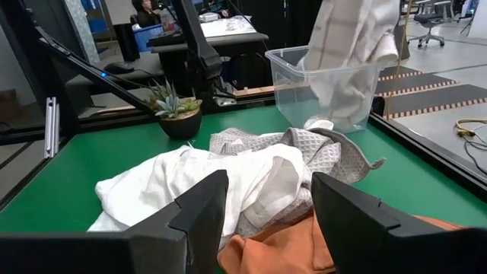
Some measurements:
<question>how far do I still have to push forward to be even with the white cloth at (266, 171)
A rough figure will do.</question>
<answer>0.12m</answer>
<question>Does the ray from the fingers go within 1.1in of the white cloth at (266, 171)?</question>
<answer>no</answer>
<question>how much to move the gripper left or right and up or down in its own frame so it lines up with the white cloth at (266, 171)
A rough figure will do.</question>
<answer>right by 0.01m and down by 0.06m</answer>
